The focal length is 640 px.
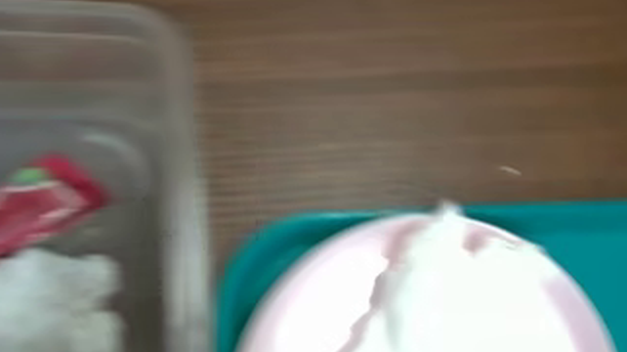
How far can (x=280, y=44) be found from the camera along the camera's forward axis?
32.8cm

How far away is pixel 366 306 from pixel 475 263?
0.189ft

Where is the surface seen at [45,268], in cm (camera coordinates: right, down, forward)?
(-11.3, 3.9, 26.6)

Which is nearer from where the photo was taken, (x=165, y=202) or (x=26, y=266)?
(x=26, y=266)

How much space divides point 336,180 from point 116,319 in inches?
4.85

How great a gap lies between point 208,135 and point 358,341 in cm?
12.3

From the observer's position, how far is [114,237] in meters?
0.295

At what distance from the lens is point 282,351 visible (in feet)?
0.942

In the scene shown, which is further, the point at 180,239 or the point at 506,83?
the point at 506,83

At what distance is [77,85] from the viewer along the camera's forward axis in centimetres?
29.4

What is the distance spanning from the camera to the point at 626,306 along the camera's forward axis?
326 mm

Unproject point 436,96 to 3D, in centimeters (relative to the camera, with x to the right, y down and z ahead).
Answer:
(6.5, -4.1, 33.6)

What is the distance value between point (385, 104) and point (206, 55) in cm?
9.4

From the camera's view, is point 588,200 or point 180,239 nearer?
point 180,239

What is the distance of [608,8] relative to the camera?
36.2 cm

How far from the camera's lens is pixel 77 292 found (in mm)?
265

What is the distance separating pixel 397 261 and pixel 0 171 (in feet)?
0.620

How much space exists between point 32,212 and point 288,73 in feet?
0.452

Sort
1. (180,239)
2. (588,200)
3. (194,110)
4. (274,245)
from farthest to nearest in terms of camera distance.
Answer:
1. (588,200)
2. (194,110)
3. (274,245)
4. (180,239)

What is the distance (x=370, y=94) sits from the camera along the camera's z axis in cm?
33.0

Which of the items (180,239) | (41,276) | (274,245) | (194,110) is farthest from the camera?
(194,110)

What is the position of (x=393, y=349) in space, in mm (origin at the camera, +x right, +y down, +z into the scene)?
(38, 83, 299)

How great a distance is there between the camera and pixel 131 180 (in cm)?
30.0
